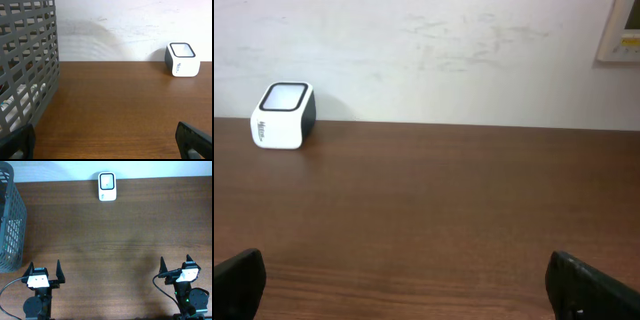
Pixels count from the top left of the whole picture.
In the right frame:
I need to know: is the pale wall at pixel (x=415, y=53) over 10in from the camera?
(A) No (B) Yes
B
which one is more distant the surface at (x=313, y=233) or the surface at (x=479, y=77)
(A) the surface at (x=479, y=77) (B) the surface at (x=313, y=233)
A
What distance is there between the surface at (x=568, y=242) and the pale wall at pixel (x=415, y=53)?
(A) 16.7in (B) 49.5in (C) 28.7in
A
